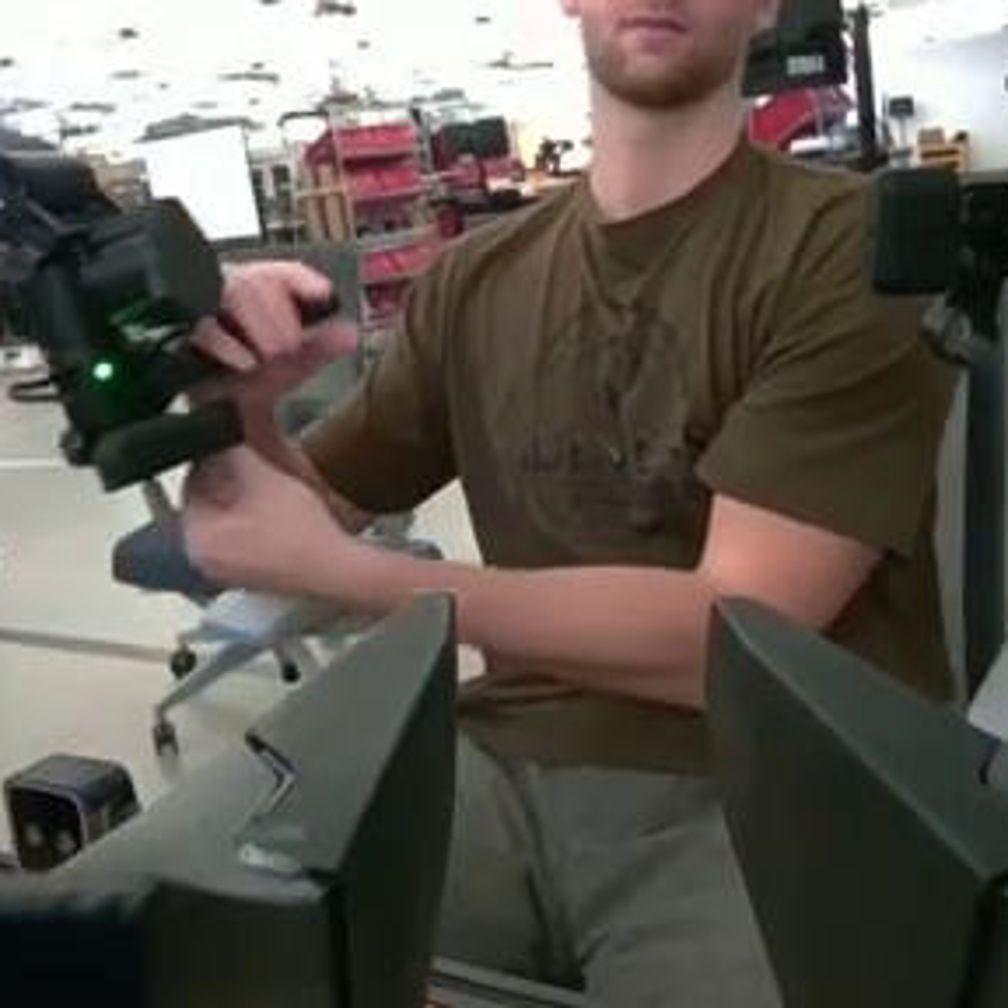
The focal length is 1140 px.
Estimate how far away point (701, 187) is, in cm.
65.2
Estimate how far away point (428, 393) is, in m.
0.76
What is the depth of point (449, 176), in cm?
423.4
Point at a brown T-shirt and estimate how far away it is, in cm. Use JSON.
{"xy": [666, 358], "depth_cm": 63.9}
